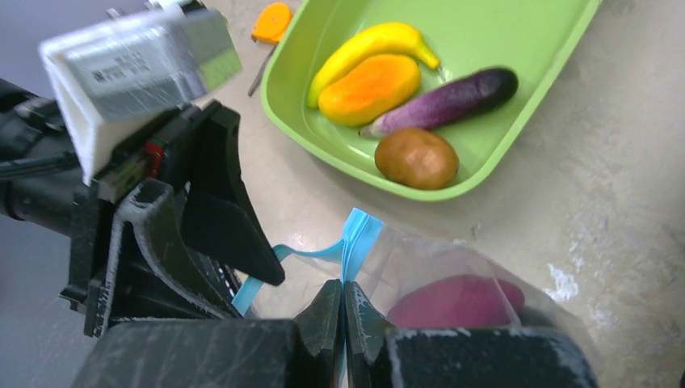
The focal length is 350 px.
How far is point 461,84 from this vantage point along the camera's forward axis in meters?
0.346

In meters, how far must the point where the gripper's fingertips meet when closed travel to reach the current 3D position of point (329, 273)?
0.261

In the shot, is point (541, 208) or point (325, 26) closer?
point (541, 208)

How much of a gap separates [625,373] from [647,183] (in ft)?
0.534

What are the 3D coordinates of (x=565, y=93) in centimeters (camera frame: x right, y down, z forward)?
(21.9, -10.6, 35.1)

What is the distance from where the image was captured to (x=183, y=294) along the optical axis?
0.523 ft

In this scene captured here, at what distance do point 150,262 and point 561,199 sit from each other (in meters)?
0.342

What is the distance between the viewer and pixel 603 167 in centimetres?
32.4

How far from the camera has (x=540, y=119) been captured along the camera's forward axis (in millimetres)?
354

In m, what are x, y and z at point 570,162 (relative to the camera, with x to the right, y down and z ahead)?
(0.214, -0.034, 0.335)

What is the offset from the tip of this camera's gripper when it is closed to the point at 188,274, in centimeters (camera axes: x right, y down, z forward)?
(-7.2, -0.1, 1.6)

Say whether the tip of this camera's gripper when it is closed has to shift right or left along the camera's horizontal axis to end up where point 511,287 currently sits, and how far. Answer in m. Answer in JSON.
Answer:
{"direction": "right", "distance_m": 0.155}

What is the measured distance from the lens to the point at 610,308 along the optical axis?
298 mm

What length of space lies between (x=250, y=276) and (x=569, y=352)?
0.246 m

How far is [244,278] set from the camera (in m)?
0.441

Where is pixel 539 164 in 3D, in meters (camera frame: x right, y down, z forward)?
(0.189, -0.034, 0.345)

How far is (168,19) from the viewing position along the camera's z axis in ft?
0.344

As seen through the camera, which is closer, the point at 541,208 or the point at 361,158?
the point at 541,208

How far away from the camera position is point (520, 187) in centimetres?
34.6

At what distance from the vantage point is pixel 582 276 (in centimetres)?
31.1

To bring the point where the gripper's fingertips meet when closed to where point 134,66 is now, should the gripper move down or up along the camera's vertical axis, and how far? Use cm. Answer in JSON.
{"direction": "up", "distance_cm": 7.7}

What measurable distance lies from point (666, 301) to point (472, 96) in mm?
239

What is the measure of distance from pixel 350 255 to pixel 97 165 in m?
0.106

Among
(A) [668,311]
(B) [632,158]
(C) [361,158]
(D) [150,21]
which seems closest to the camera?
(D) [150,21]

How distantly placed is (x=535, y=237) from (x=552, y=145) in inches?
3.69

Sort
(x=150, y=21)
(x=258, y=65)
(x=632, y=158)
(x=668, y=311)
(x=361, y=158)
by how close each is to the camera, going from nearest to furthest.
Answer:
(x=150, y=21)
(x=668, y=311)
(x=632, y=158)
(x=361, y=158)
(x=258, y=65)

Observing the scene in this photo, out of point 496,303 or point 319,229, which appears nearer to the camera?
point 496,303
